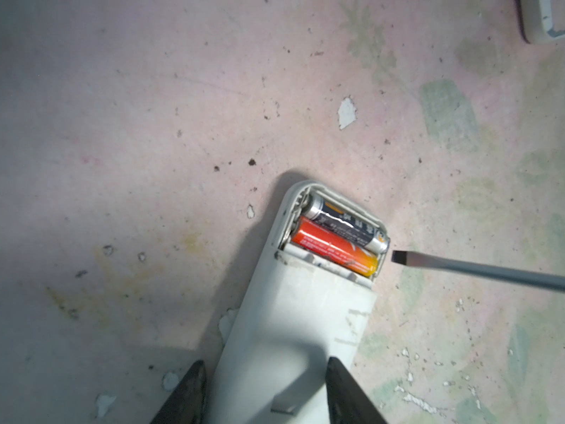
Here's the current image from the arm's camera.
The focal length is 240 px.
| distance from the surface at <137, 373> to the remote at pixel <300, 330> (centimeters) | 6.4 |
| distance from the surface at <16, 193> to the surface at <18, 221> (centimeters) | 0.8 |
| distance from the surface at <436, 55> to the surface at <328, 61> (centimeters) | 6.3 |
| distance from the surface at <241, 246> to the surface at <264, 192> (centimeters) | 2.3 |
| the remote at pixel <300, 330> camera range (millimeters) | 90 |
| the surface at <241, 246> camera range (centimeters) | 9.6 |
